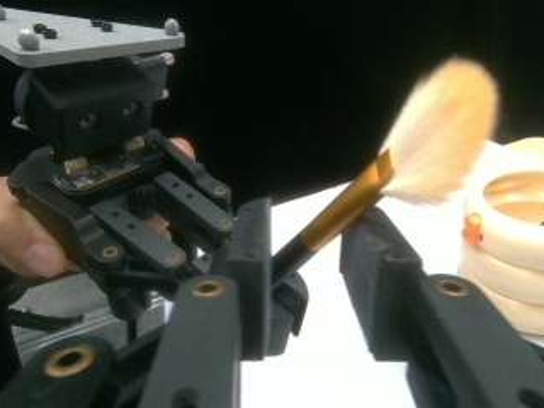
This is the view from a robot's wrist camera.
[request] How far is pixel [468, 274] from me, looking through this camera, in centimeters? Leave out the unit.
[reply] 29.8
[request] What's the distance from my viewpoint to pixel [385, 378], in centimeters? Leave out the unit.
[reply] 27.3
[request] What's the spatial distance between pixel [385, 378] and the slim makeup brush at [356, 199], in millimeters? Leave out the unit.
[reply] 239
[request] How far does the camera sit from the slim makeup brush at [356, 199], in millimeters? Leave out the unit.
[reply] 83
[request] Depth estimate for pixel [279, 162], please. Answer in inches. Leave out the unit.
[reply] 35.4
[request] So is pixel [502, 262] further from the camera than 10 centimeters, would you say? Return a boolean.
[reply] True
